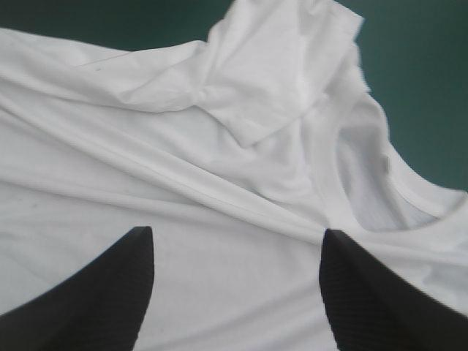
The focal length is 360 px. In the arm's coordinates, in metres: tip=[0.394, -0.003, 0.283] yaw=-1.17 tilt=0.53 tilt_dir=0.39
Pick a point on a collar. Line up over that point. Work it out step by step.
Collar: at (380, 176)
Spot straight below the gripper: (232, 232)
Error right in the image ≈ 0.135 m
Error up in the image ≈ 0.052 m
Image right, in the arm's axes = (cos(yaw), sin(yaw)) = (cos(-1.17), sin(-1.17)) = (0.390, -0.921)
Image up, in the arm's axes = (-sin(yaw), cos(yaw)) = (0.921, 0.390)
Move = error right × image right + error up × image up = 0.135 × (0.390, -0.921) + 0.052 × (0.921, 0.390) = (0.101, -0.104) m
Target = tip + move = (0.394, -0.003) + (0.101, -0.104) = (0.495, -0.107) m
Distance to move = √(0.101² + (-0.104)²) = 0.145 m
Lined up already (within 0.02 m)? 0.145 ≥ 0.02, so no
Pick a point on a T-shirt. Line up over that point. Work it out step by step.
T-shirt: at (183, 183)
Spot straight below the gripper: (232, 232)
Error right in the image ≈ -0.046 m
Error up in the image ≈ 0.043 m
Image right, in the arm's axes = (cos(yaw), sin(yaw)) = (cos(-1.17), sin(-1.17)) = (0.390, -0.921)
Image up, in the arm's axes = (-sin(yaw), cos(yaw)) = (0.921, 0.390)
Move = error right × image right + error up × image up = -0.046 × (0.390, -0.921) + 0.043 × (0.921, 0.390) = (0.022, 0.059) m
Target = tip + move = (0.394, -0.003) + (0.022, 0.059) = (0.416, 0.056) m
Distance to move = √(0.022² + 0.059²) = 0.063 m
Lined up already (within 0.02 m)? 0.063 ≥ 0.02, so no
